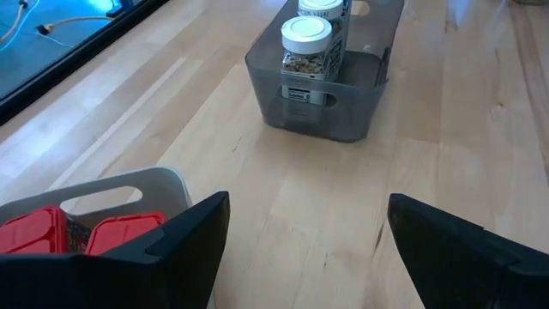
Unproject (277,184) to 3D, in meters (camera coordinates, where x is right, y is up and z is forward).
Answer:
(0.000, -0.027, 0.278)

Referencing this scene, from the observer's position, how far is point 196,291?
7.7 centimetres

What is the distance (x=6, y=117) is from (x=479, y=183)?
573mm

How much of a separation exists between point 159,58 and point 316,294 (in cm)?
40.7

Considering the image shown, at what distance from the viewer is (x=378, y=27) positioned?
0.368m

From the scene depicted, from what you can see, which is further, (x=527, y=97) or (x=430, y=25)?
(x=430, y=25)

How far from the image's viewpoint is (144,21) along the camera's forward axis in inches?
20.59

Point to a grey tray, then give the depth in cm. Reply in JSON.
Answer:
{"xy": [326, 116], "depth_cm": 27.8}

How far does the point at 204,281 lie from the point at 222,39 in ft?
1.473

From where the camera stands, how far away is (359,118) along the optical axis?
27.2 cm

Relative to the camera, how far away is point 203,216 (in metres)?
0.081

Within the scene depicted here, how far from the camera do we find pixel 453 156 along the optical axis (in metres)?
0.283

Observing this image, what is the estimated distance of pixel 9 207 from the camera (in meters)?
0.184

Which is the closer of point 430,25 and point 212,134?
point 212,134

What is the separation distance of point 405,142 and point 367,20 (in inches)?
7.20

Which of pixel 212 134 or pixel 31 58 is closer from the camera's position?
pixel 212 134

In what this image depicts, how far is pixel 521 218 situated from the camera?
0.239m

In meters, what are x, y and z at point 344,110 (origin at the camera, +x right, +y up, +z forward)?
(0.064, 0.045, 0.263)
